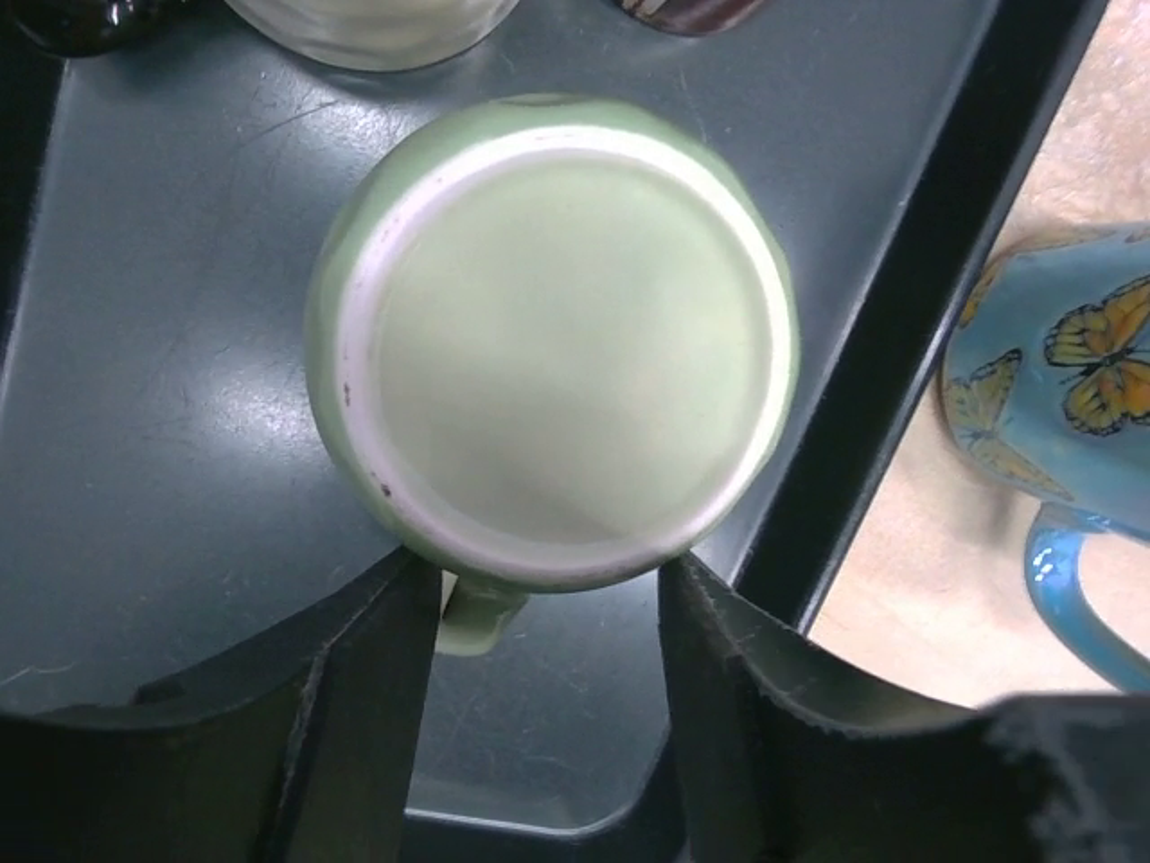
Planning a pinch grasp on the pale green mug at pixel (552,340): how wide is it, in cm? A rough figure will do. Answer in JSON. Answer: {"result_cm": 8}
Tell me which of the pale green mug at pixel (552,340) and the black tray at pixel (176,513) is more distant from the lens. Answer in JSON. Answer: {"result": "black tray"}
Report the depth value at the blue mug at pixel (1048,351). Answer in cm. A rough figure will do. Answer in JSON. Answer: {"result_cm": 18}
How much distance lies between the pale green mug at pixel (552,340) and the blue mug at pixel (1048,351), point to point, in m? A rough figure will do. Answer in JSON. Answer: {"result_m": 0.14}
